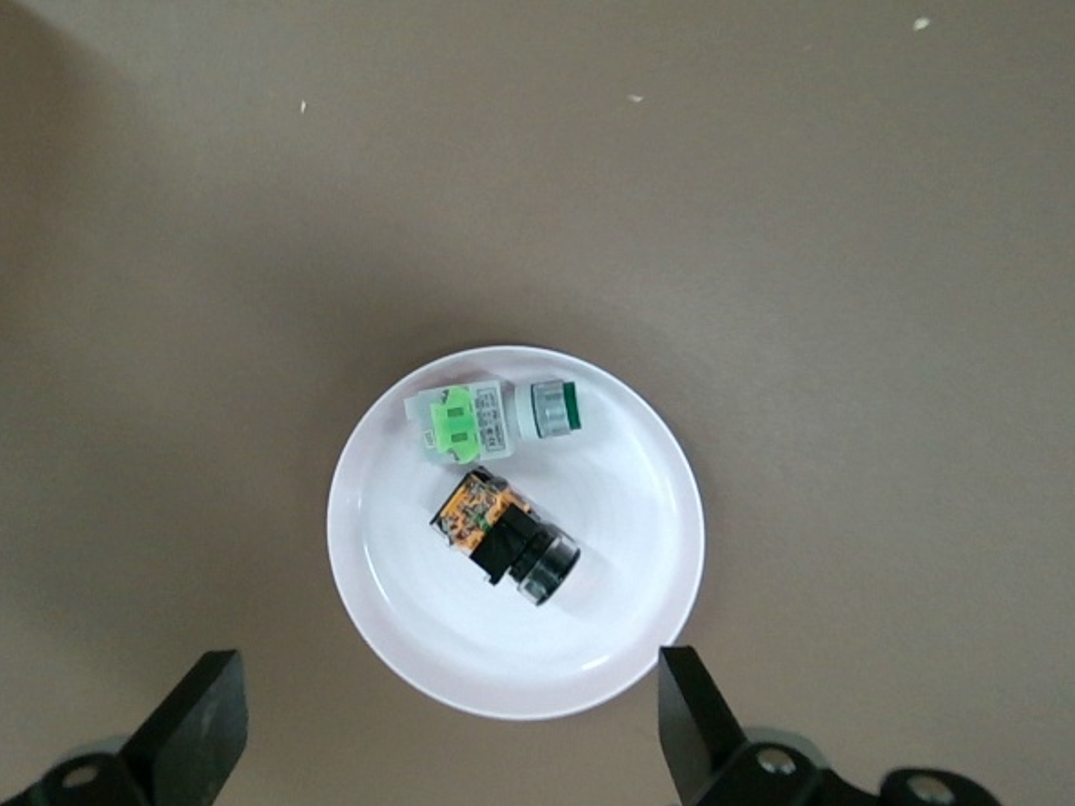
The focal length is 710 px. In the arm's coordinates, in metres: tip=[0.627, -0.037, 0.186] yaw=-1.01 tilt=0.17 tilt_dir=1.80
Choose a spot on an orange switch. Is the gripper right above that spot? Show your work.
Orange switch: pixel (502, 541)
Where the gripper would land: (532, 503)
Error right in the image: about -0.013 m
Error up in the image: about -0.014 m
Image right, in the arm's axes = (cos(yaw), sin(yaw)) = (cos(-1.01), sin(-1.01)) = (0.532, -0.847)
Image up, in the arm's axes = (-sin(yaw), cos(yaw)) = (0.847, 0.532)
Move = error right * image right + error up * image up = -0.013 * (0.532, -0.847) + (-0.014) * (0.847, 0.532) = (-0.019, 0.004) m
Goal = tip + move = (0.627, -0.037) + (-0.019, 0.004) = (0.608, -0.033) m
Distance to move = sqrt((-0.019)^2 + 0.004^2) = 0.019 m
Lined up (within 0.02 m)? 0.019 < 0.02, so yes
